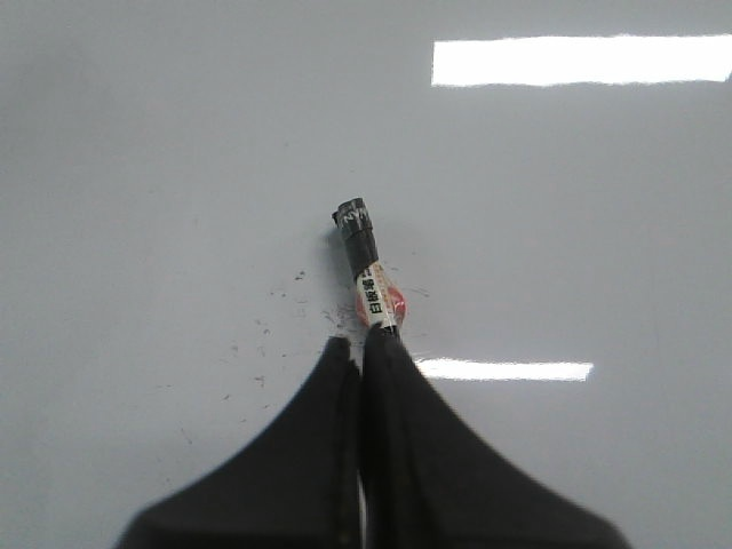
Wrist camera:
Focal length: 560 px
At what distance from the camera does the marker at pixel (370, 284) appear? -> Estimated at 32.4 cm.
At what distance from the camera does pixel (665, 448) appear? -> Estimated at 32.8 cm.
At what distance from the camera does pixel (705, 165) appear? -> Estimated at 37.6 cm.
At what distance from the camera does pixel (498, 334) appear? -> Estimated at 34.5 cm.
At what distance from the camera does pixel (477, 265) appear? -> Estimated at 35.6 cm.
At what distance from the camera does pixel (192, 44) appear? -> Estimated at 39.3 cm.
